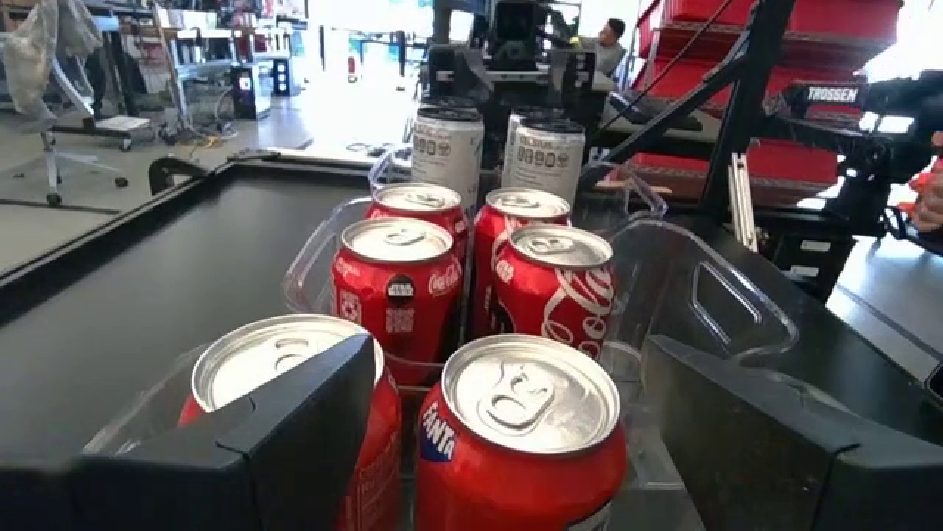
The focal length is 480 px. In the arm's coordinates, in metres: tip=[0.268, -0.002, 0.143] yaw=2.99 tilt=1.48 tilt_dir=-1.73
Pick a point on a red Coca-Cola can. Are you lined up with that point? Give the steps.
Red Coca-Cola can: pixel (522, 437)
Spot straight below the gripper: (505, 456)
Gap right in the picture ≈ 0.004 m
Gap up in the picture ≈ 0.005 m
Picture right, in the arm's axes = (cos(yaw), sin(yaw)) = (cos(2.99), sin(2.99)) = (-0.989, 0.151)
Picture up, in the arm's axes = (-sin(yaw), cos(yaw)) = (-0.151, -0.989)
Move = gap right * picture right + gap up * picture up = 0.004 * (-0.989, 0.151) + 0.005 * (-0.151, -0.989) = (-0.005, -0.004) m
Goal = tip + move = (0.268, -0.002) + (-0.005, -0.004) = (0.263, -0.006) m
Length of the move = sqrt((-0.005)^2 + (-0.004)^2) = 0.006 m
Lined up (within 0.02 m)? 0.006 < 0.02, so yes
